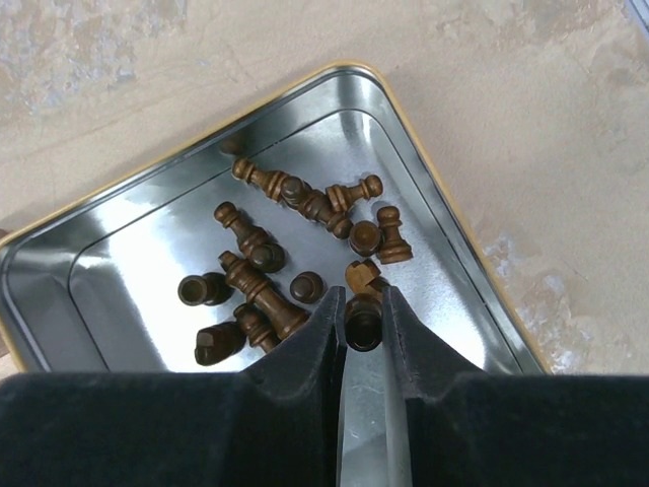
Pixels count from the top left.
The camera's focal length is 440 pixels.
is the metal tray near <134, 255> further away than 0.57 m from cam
no
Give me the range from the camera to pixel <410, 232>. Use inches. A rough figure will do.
9 in
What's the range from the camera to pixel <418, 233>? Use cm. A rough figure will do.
22 cm
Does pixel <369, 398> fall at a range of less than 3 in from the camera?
no
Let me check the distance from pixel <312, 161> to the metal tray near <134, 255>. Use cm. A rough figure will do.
10 cm
